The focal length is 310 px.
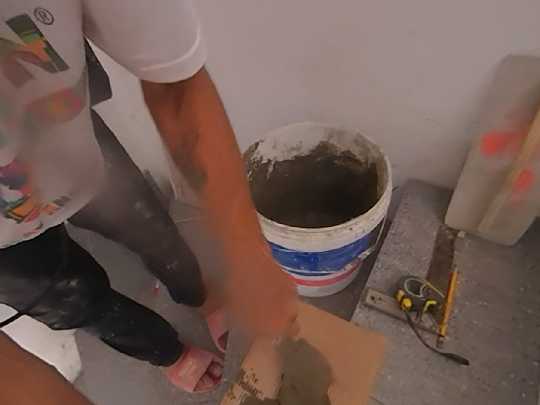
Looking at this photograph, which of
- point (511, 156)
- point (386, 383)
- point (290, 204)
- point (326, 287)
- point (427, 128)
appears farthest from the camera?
point (290, 204)

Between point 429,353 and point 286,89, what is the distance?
25.11 inches

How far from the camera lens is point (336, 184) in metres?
0.770

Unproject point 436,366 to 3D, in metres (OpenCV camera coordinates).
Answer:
(0.262, 0.259, 0.491)

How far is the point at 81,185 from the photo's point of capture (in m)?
0.309

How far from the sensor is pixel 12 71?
0.195m

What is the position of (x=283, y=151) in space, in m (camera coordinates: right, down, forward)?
(0.033, -0.124, 0.749)

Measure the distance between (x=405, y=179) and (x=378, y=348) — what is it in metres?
0.414

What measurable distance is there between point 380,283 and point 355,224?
14.7cm

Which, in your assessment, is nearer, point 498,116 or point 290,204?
point 498,116

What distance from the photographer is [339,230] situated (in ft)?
1.719

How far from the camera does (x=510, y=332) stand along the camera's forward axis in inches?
20.34

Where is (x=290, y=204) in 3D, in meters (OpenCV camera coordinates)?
(0.054, 0.006, 0.803)

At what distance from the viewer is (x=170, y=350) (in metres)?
0.822

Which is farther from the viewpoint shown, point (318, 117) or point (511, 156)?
point (318, 117)

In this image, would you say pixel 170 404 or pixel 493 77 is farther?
pixel 170 404

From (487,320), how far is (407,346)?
0.488 feet

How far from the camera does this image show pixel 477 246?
0.620 meters

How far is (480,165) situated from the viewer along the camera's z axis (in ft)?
1.892

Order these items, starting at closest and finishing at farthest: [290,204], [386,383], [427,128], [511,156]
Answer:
1. [386,383]
2. [511,156]
3. [427,128]
4. [290,204]

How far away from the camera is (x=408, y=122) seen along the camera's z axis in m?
0.676

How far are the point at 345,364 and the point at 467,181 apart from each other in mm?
412

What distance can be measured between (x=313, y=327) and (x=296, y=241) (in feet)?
0.498
